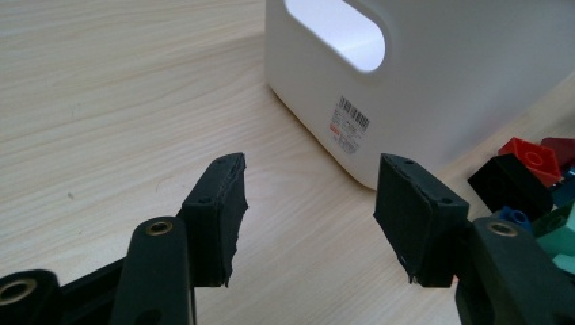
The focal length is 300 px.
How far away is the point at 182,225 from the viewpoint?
0.070 meters

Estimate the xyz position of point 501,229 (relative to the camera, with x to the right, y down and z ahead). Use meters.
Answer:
(0.049, 0.015, 0.067)

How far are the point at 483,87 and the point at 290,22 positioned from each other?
0.390 ft

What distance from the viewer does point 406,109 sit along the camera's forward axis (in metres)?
0.149

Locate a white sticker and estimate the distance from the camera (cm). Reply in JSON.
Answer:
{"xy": [351, 125], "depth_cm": 18.2}

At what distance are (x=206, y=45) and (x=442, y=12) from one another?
0.248 meters

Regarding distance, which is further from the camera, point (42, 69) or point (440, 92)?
point (42, 69)

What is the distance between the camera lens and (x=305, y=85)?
20.7cm

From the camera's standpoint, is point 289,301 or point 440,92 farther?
point 289,301

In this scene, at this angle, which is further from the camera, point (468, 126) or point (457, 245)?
point (468, 126)

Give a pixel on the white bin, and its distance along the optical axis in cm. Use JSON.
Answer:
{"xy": [475, 81], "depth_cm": 13.0}

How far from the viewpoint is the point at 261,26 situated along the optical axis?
1.109ft

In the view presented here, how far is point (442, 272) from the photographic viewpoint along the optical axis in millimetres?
75

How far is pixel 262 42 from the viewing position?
0.317m

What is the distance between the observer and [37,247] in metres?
0.168

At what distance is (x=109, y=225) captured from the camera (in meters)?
0.180

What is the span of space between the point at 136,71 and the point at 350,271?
248 millimetres

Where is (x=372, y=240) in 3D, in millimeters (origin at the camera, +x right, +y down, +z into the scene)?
(56, 51, 194)

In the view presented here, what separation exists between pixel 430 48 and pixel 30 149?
25.8 centimetres
